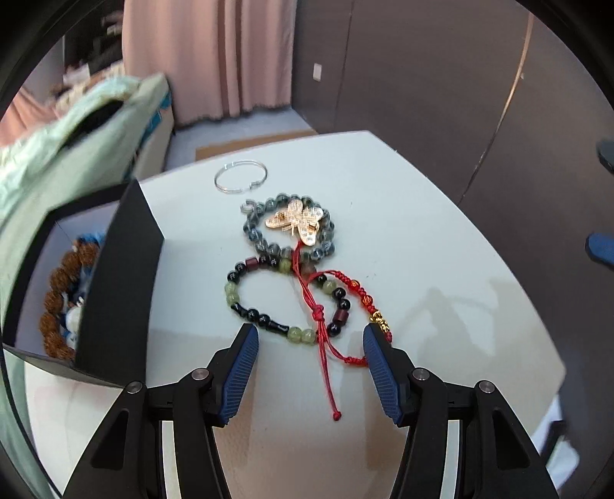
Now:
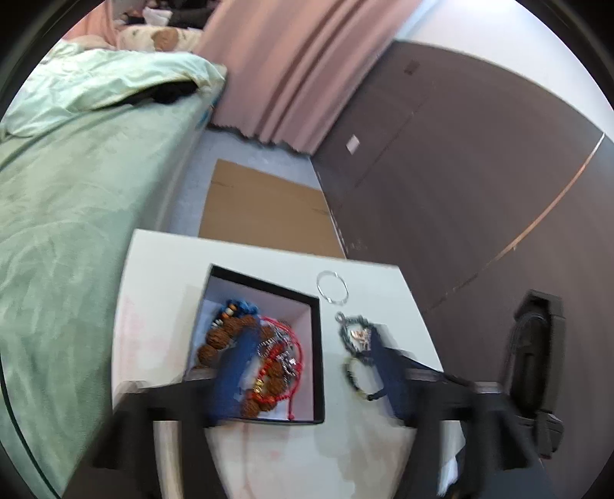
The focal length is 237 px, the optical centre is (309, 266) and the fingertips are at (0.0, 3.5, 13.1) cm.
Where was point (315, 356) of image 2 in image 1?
[107, 262]
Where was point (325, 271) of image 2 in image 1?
[230, 164]
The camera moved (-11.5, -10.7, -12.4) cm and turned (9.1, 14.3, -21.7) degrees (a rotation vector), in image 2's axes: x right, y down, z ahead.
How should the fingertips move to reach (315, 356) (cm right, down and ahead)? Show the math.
Match in image 1: (107, 262)
Lens distortion: too large to triangulate
Depth ≈ 18.8 cm
Right of the camera ≈ 0.5 cm
Down from the camera ≈ 7.5 cm
Offset = (right, down, depth) - fingertips = (0.5, 7.5, 18.8) - (0.0, 3.5, 13.1) = (0.5, 4.0, 5.7) cm
Is that point where the fingertips would close? no
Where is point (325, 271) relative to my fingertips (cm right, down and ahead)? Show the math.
Match in image 1: (230, 164)
Lens distortion: noticeable, but triangulation still works here
Corrected for the turn = (230, 164) rotated by (-9.1, -14.3, 21.7) degrees = (206, 165)
Disparity in x = 206 - 325 = -119 px
Pixels from centre = 206 - 309 = -103 px
Depth = (focal length * move right - pixels from centre * move ahead) / disparity = (237 * (-11.5) - (-103) * (-12.4)) / (-119) = (-2725.5 - 1277.2) / (-119) = -4002.7 / (-119) = 33.6 cm
Right of the camera = (x - centre x) * depth / focal length = (325 - 309) * 33.6 / 237 = 2.3 cm
Down from the camera = (y - centre y) * depth / focal length = (271 - 266) * 33.6 / 237 = 0.7 cm
Offset = (right, down, depth) - fingertips = (2.3, 0.7, 33.6) - (0.0, 3.5, 13.1) = (2.3, -2.8, 20.5) cm
Is that point where the fingertips would close? no
